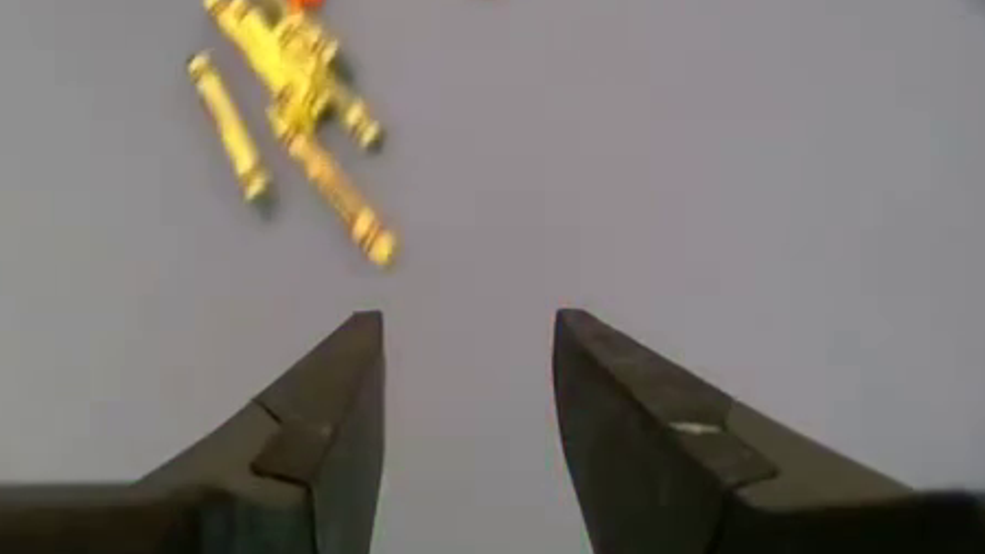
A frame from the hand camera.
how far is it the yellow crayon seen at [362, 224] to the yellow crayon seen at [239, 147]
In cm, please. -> 6.6 cm
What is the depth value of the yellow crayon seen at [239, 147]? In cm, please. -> 31.1 cm
